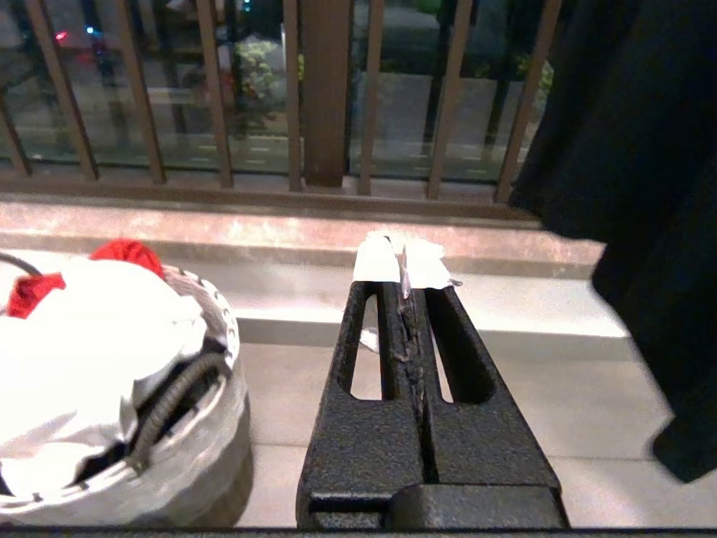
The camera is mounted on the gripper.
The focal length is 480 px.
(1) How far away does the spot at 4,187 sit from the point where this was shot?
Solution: Its depth is about 91 centimetres.
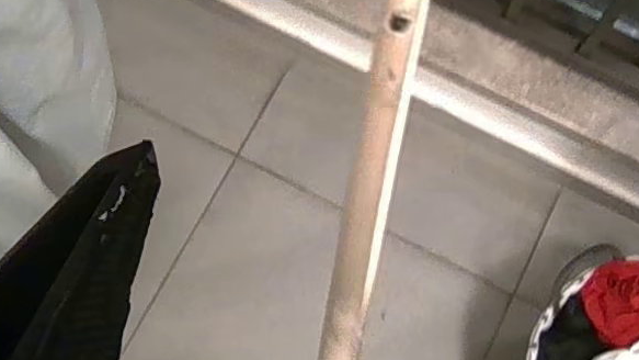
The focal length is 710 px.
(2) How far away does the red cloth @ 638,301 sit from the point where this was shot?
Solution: Its depth is about 97 centimetres.
